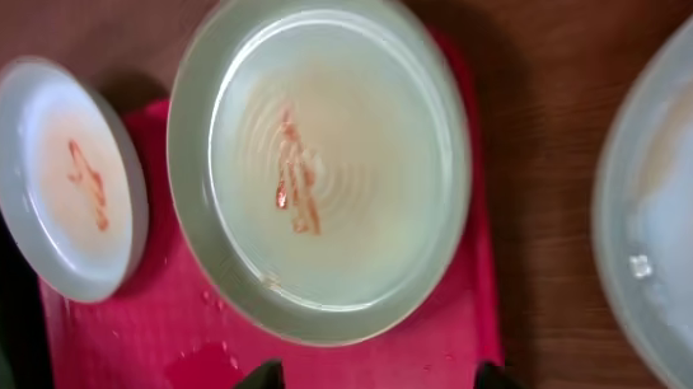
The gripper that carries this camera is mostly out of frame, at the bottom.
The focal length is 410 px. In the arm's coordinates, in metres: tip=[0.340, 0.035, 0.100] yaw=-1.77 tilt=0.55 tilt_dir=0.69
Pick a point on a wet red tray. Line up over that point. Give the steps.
Wet red tray: at (155, 348)
Spot straight below the gripper: (480, 284)
Gap right in the picture ≈ -0.244 m
Gap up in the picture ≈ -0.078 m
Picture right, in the arm's axes = (cos(yaw), sin(yaw)) = (cos(-1.77), sin(-1.77)) = (-0.198, -0.980)
Picture up, in the arm's axes = (-sin(yaw), cos(yaw)) = (0.980, -0.198)
Move = gap right × picture right + gap up × picture up = -0.244 × (-0.198, -0.980) + (-0.078) × (0.980, -0.198) = (-0.028, 0.255) m
Goal = tip + move = (0.340, 0.035) + (-0.028, 0.255) = (0.312, 0.290) m
Distance to move = √((-0.028)² + 0.255²) = 0.257 m
Lined up before moving (within 0.02 m)? 0.257 ≥ 0.02, so no
